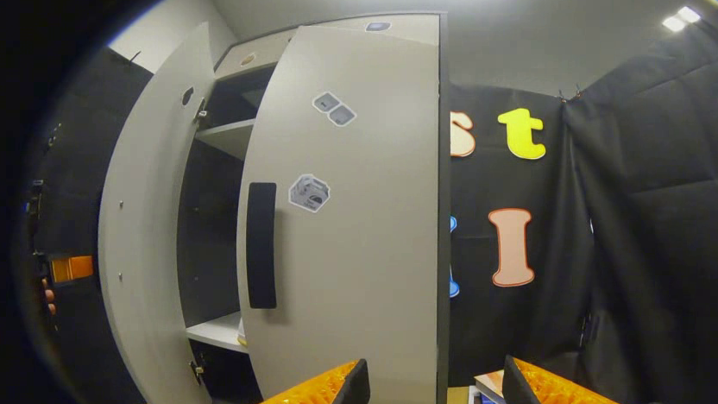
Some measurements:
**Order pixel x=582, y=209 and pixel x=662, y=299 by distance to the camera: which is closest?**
pixel x=662, y=299

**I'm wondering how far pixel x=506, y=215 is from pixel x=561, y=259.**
31.5 cm

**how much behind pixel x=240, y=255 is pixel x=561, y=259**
57.1 cm

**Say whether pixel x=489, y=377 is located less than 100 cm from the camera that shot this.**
yep

